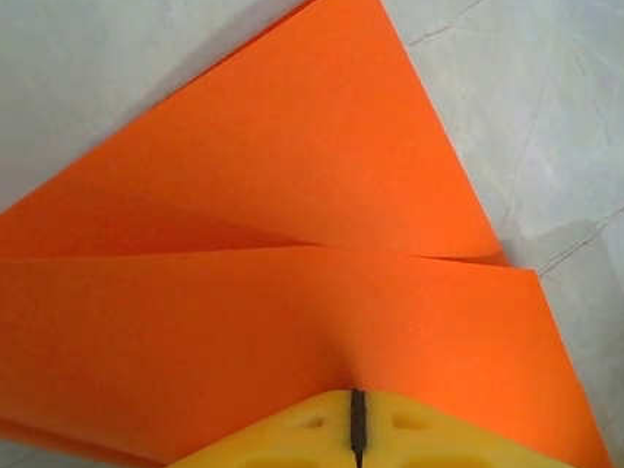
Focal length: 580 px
**Which of the two, the surface at x=575, y=420 or the folded orange paper at x=260, y=307, is further from the camera?**
The surface at x=575, y=420

**Find the distance between the surface at x=594, y=359 and the camera.**
About 5.1 inches

**Depth-wise, how much farther is the surface at x=553, y=160 than the surface at x=195, y=423?**
About 1.2 inches

**How far into the scene is the surface at x=130, y=227, counting from the camera?**
About 2.8 inches

**What is the Euclidean distance between the folded orange paper at x=260, y=307 and the surface at x=195, y=423?**
About 0.7 inches

